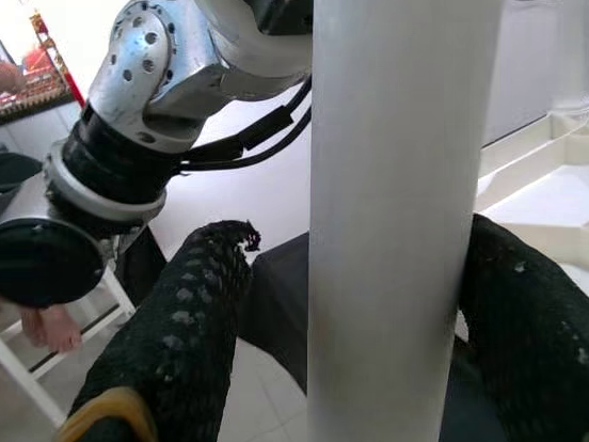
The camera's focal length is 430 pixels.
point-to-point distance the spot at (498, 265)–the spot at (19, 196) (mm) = 265
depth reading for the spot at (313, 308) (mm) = 94
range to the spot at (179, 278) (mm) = 75
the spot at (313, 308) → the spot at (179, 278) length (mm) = 32
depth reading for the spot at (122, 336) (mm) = 64
